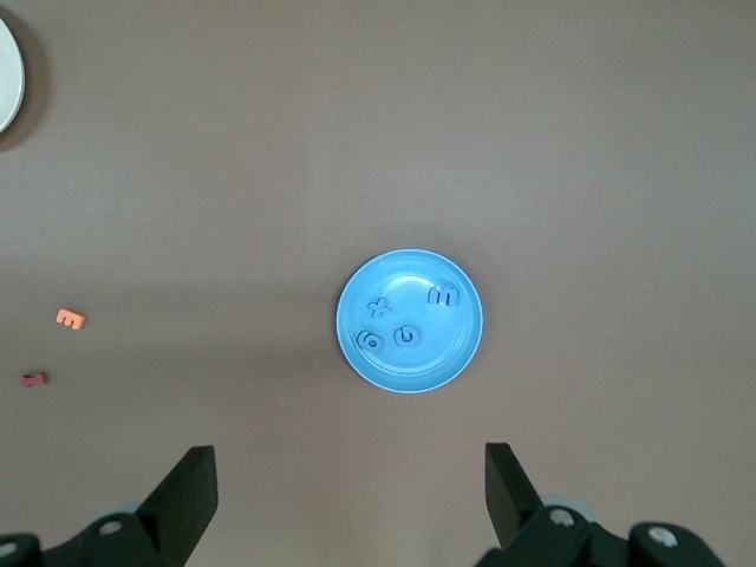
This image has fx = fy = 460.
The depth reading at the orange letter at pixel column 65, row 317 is 0.627 metres.
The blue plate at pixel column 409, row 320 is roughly 0.197 metres across.
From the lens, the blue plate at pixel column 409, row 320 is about 0.637 metres away.
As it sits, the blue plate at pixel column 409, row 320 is 0.018 metres tall.
